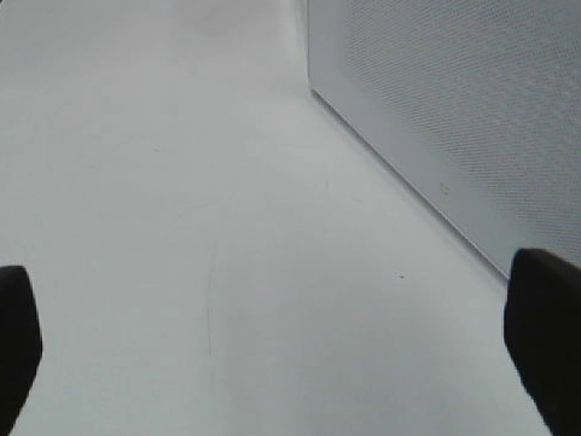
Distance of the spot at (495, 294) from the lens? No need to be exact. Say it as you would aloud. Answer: forty centimetres
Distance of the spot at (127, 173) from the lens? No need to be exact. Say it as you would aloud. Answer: forty-eight centimetres
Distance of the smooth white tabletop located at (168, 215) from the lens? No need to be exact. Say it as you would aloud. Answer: forty-five centimetres
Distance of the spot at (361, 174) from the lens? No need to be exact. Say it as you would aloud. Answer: forty-seven centimetres
